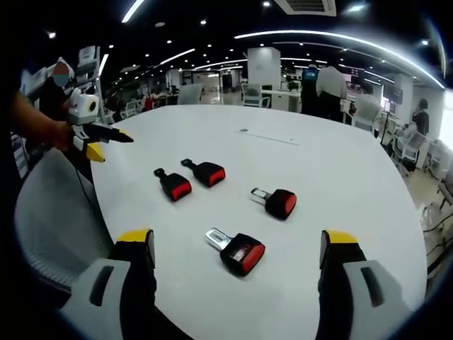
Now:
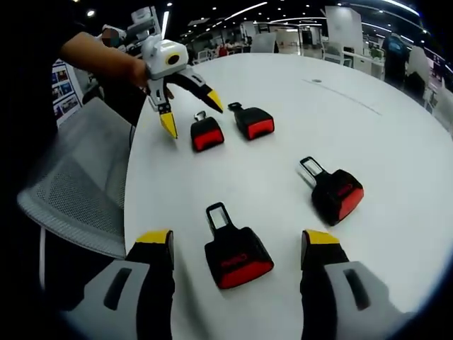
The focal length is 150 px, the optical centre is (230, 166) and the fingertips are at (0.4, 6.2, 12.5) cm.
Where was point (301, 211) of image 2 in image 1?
[261, 218]
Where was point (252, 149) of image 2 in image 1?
[214, 192]
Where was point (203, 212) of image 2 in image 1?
[202, 239]
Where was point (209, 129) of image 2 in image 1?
[181, 182]
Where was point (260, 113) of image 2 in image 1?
[213, 166]
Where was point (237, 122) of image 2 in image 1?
[195, 175]
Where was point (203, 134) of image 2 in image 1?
[177, 187]
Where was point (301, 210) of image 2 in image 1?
[261, 217]
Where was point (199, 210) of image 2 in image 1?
[196, 240]
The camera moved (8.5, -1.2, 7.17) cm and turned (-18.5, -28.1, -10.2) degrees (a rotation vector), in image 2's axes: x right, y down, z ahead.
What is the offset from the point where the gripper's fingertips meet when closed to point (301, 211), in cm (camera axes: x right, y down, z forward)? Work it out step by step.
In image 1: (261, 218)
Lens distortion: too large to triangulate
Depth ≈ 13.9 cm
Right of the camera ≈ 7.3 cm
Down from the camera ≈ 4.7 cm
Offset = (right, down, depth) - fingertips = (7.3, 4.7, 13.9) - (0.4, 6.2, 12.5) = (6.9, -1.5, 1.4) cm
Between the fingers? no
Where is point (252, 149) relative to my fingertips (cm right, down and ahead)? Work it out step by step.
In image 1: (214, 192)
Lens distortion: small
Corrected for the turn = (214, 192) rotated by (18.5, 28.1, 10.2) degrees = (291, 146)
Shift in x = 291 - 252 = 39 px
Pixels from centre = 291 - 230 = 61 px
Depth = (focal length * move right - pixels from centre * move ahead) / shift = (150 * 8.5 - 61 * 7.17) / 39 = (1275 - 437.37) / 39 = 837.63 / 39 = 21.5 cm
Right of the camera = (x - centre x) * depth / focal length = (252 - 230) * 21.5 / 150 = 3.2 cm
Down from the camera = (y - centre y) * depth / focal length = (149 - 166) * 21.5 / 150 = -2.4 cm
Offset = (right, down, depth) - fingertips = (3.2, -2.4, 21.5) - (0.4, 6.2, 12.5) = (2.8, -8.6, 9.0) cm
Between the fingers? no
